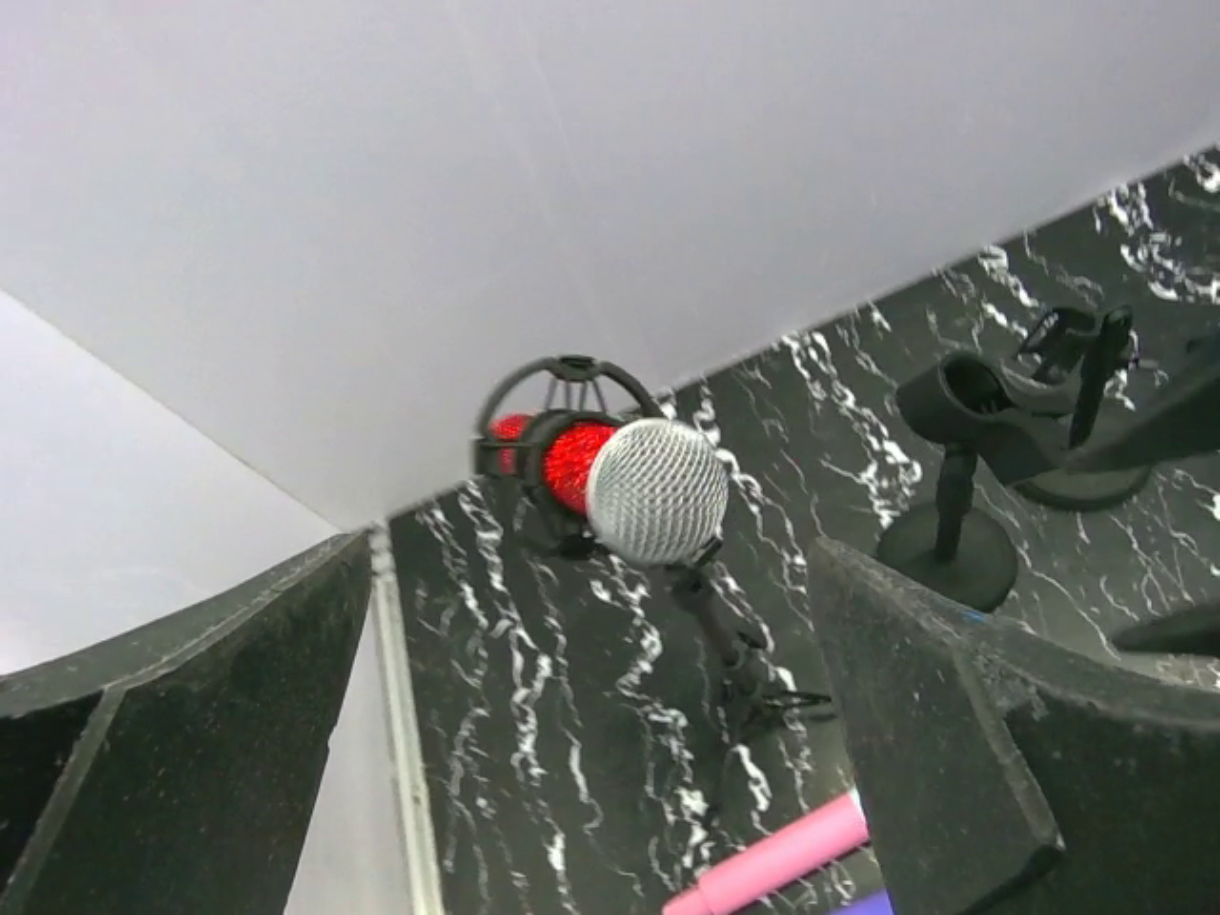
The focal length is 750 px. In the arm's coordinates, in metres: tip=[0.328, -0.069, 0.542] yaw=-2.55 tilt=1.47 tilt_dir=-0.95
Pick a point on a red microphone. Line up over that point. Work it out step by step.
Red microphone: at (569, 456)
Spot straight below the gripper: (801, 848)
Offset right in the image: about -0.056 m
Offset up in the image: about 0.125 m
Image right, in the arm's axes = (cos(yaw), sin(yaw)) = (cos(-2.55), sin(-2.55)) = (-0.830, -0.558)
Image up, in the arm's axes = (-sin(yaw), cos(yaw)) = (0.558, -0.830)
Move = offset right * image right + offset up * image up = -0.056 * (-0.830, -0.558) + 0.125 * (0.558, -0.830) = (0.116, -0.073) m
Target = tip + move = (0.328, -0.069) + (0.116, -0.073) = (0.444, -0.142) m
Distance to move = sqrt(0.116^2 + (-0.073)^2) = 0.137 m
Lined up already (within 0.02 m)? 0.137 >= 0.02, so no
